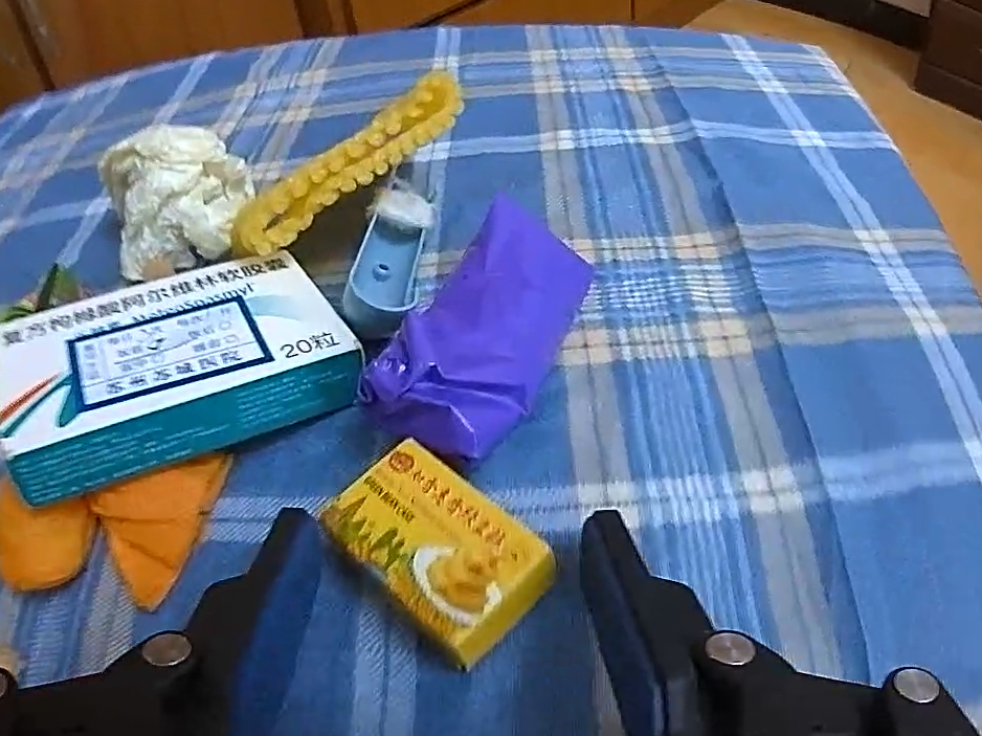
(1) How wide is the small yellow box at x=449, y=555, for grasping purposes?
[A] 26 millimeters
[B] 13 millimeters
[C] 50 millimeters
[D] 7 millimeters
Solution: A
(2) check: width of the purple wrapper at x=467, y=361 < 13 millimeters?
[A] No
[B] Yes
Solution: A
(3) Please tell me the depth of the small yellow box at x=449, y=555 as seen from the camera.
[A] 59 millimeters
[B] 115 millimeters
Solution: B
